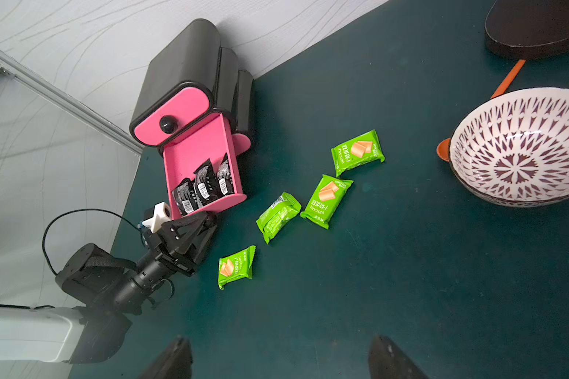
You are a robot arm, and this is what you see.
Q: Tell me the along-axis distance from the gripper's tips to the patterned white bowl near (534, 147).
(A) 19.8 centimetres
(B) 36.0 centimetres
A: (A) 19.8 centimetres
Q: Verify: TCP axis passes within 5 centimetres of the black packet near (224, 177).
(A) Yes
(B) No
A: (B) No
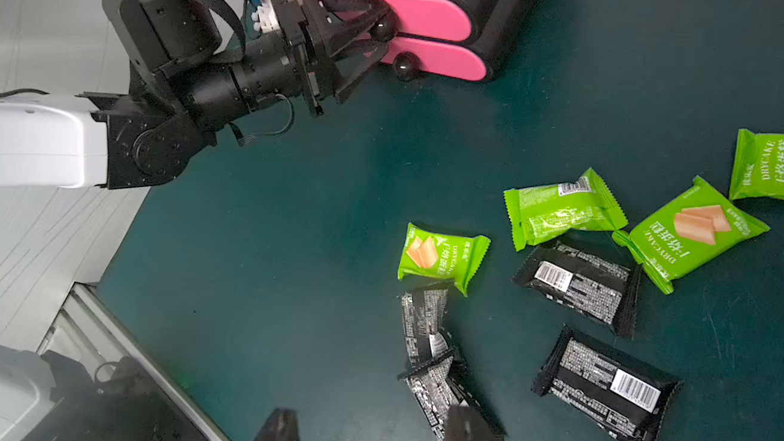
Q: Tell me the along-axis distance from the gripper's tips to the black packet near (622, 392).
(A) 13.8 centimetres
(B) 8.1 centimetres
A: (A) 13.8 centimetres
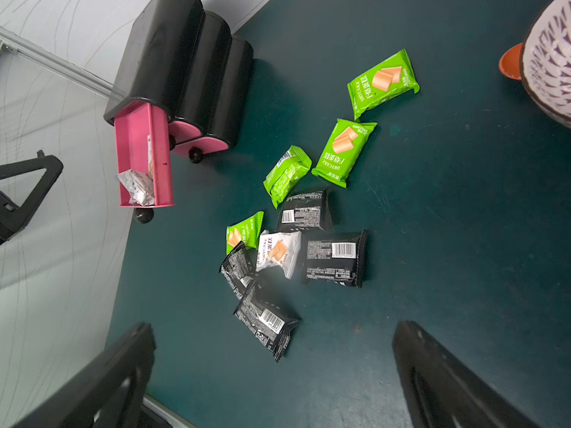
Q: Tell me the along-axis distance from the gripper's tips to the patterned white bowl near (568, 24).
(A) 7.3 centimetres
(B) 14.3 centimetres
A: (B) 14.3 centimetres
